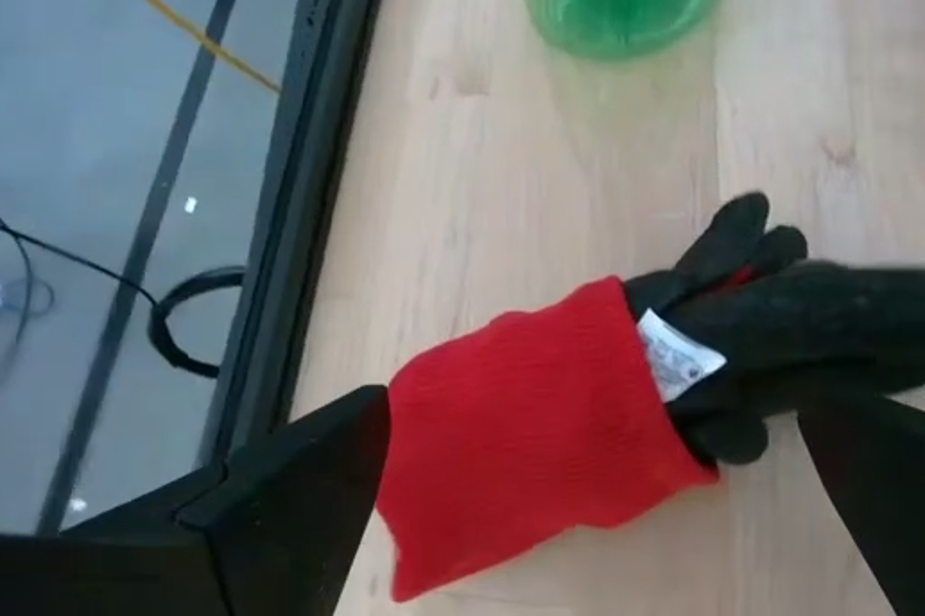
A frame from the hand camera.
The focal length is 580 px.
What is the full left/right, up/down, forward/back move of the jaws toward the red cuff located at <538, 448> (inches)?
0.4 inches left; 0.9 inches down; 0.8 inches forward.
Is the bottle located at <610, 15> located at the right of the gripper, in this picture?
Yes.
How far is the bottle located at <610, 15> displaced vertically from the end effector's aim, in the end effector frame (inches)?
3.3 inches up.
